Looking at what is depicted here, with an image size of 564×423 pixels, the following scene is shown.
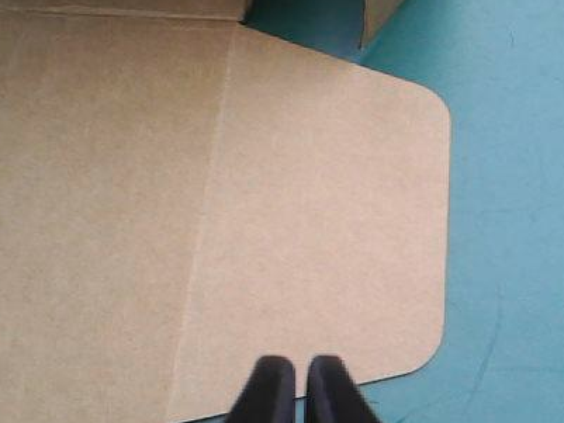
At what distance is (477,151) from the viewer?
287 millimetres

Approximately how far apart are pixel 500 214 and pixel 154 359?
0.146 metres

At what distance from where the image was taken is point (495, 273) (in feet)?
0.874

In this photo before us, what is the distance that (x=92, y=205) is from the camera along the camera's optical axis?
288mm

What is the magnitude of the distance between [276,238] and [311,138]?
1.86 inches

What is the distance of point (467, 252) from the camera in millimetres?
270

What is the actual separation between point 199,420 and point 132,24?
0.591 ft

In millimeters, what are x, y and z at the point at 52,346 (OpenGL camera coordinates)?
(-87, -51, -266)

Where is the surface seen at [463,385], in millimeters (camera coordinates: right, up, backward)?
(66, -64, -252)

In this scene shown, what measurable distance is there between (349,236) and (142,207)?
0.086m

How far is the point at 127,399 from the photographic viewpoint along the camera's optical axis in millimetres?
257

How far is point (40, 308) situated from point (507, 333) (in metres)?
0.179

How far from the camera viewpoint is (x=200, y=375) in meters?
0.258

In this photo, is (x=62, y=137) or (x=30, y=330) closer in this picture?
(x=30, y=330)

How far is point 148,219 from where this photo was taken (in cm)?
28.4

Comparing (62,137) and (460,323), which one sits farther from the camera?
(62,137)

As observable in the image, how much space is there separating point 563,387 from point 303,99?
15.4 cm

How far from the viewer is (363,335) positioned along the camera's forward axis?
26.0 centimetres

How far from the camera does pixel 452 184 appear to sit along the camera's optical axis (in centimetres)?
28.1

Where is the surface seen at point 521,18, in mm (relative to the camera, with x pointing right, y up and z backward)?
(106, 85, -310)
